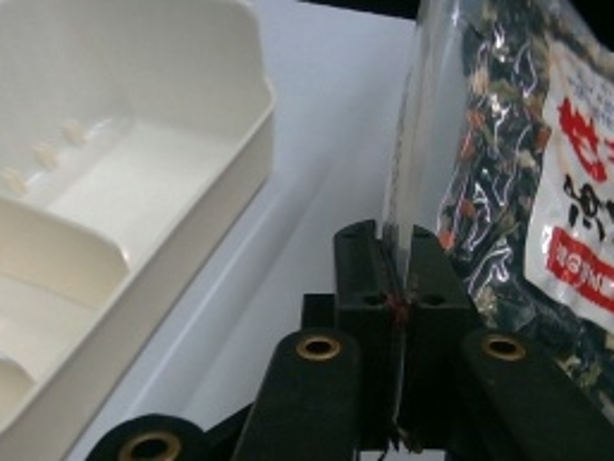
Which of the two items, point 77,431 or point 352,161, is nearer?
point 77,431

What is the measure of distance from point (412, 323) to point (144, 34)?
0.275 m

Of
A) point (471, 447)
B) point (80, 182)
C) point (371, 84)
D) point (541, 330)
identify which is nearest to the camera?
point (471, 447)

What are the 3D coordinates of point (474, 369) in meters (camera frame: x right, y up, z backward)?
(0.022, -0.018, -0.067)

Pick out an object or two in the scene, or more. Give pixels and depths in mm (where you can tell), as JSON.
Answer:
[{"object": "red-and-white label", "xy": [593, 235]}, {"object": "white divided tray", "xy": [220, 118], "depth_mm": 316}]

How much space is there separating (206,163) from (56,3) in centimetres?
11.8

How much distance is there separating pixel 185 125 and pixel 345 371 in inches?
11.37

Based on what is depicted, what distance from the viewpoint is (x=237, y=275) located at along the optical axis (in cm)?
26.2

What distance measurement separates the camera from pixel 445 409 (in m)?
0.079

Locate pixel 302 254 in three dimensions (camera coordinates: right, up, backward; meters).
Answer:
(-0.002, -0.013, -0.271)

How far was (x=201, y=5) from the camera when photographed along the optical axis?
0.902 feet

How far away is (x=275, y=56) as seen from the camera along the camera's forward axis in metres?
0.419

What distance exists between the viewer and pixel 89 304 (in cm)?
24.2

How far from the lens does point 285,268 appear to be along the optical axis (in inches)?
10.42

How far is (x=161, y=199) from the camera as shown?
0.994 ft

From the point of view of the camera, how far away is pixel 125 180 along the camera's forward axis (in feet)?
1.030

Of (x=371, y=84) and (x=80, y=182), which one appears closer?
(x=80, y=182)

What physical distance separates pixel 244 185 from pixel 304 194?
4.2 centimetres
